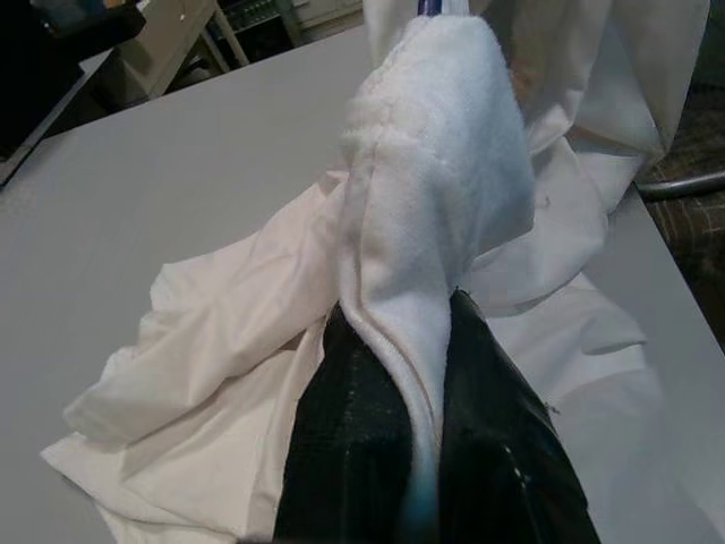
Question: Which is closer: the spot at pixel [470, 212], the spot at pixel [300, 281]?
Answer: the spot at pixel [470, 212]

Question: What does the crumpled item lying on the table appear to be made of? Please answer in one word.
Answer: Fabric

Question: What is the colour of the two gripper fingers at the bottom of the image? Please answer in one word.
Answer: Black

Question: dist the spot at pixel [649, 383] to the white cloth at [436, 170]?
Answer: 19.7 centimetres

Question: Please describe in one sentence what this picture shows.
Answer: A dark gripper holds part of a piece of white material above a pale table, on which more white material lies crumpled, with furniture visible in the background.

